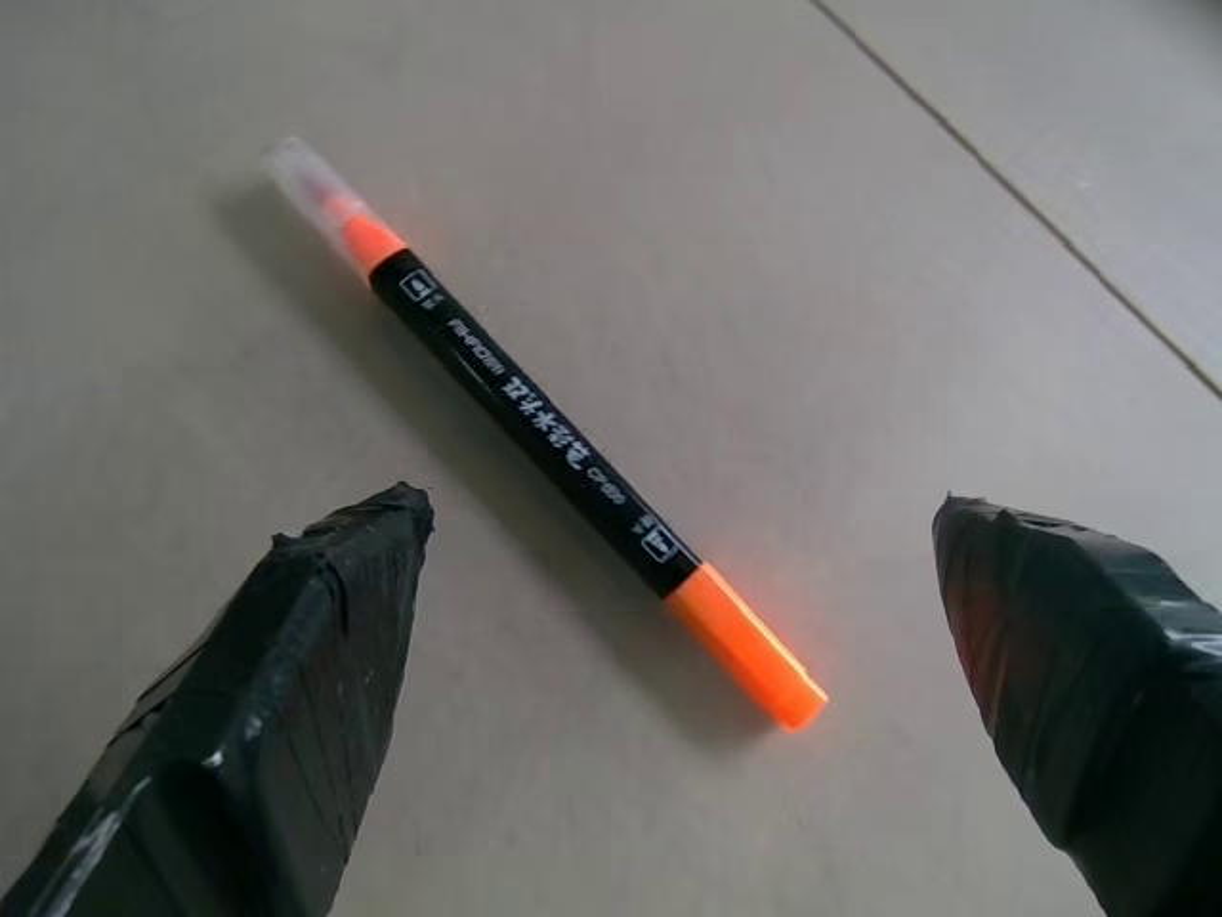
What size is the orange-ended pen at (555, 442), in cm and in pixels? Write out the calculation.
Physical size ≈ 15.8 cm
Edge pixels: (278, 145), (812, 718)
Size in pixels = √((812 − 278)² + (718 − 145)²) = 783 px
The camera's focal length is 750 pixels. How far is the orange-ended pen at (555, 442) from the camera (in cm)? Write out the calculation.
Distance = focal length × physical size / size in pixels = 750 × 15.8 / 783 = 15.1 cm
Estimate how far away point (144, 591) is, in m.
0.132
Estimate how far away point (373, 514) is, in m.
0.091
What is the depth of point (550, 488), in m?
0.149
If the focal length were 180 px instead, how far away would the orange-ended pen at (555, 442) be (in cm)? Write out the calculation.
Distance = focal length × physical size / size in pixels = 180 × 15.8 / 783 = 3.6 cm
